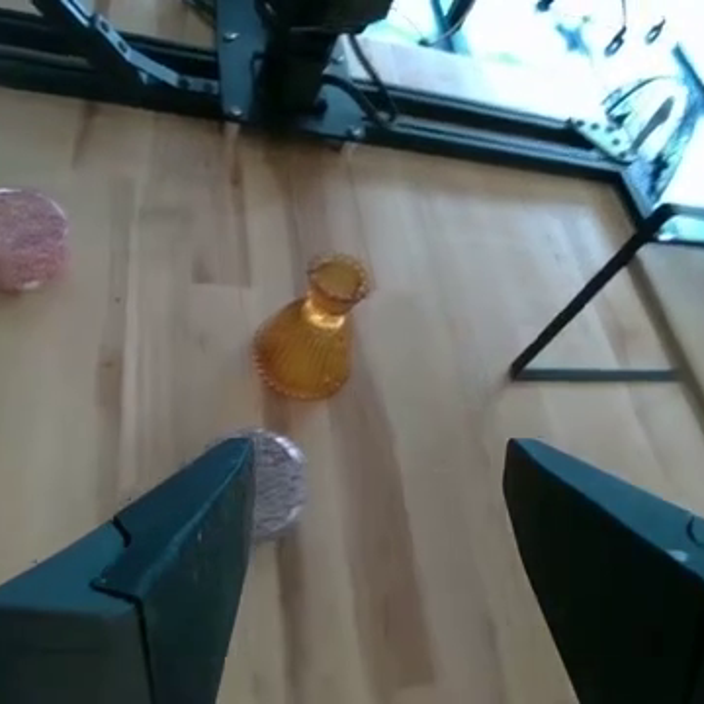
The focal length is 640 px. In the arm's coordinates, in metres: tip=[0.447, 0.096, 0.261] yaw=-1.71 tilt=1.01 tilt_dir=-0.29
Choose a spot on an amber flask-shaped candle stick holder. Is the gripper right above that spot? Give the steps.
Amber flask-shaped candle stick holder: at (304, 354)
Spot straight below the gripper: (224, 692)
Gap right in the image ≈ 0.028 m
Gap up in the image ≈ 0.194 m
Image right, in the arm's axes = (cos(yaw), sin(yaw)) = (cos(-1.71), sin(-1.71)) = (-0.139, -0.990)
Image up, in the arm's axes = (-sin(yaw), cos(yaw)) = (0.990, -0.139)
Move = gap right * image right + gap up * image up = 0.028 * (-0.139, -0.990) + 0.194 * (0.990, -0.139) = (0.188, -0.055) m
Goal = tip + move = (0.447, 0.096) + (0.188, -0.055) = (0.635, 0.041) m
Distance to move = sqrt(0.188^2 + (-0.055)^2) = 0.196 m
Lined up (within 0.02 m)? 0.196 >= 0.02, so no
